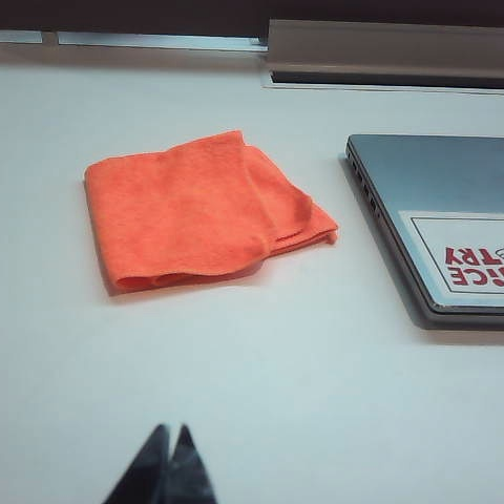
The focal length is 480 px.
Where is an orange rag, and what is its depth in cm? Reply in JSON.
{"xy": [200, 208], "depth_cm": 35.3}
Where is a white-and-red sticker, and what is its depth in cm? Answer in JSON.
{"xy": [479, 261], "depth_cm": 30.2}
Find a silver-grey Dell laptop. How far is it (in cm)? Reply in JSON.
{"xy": [462, 221], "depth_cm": 33.8}
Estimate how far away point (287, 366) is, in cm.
25.7
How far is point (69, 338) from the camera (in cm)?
26.8
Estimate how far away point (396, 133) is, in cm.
50.4
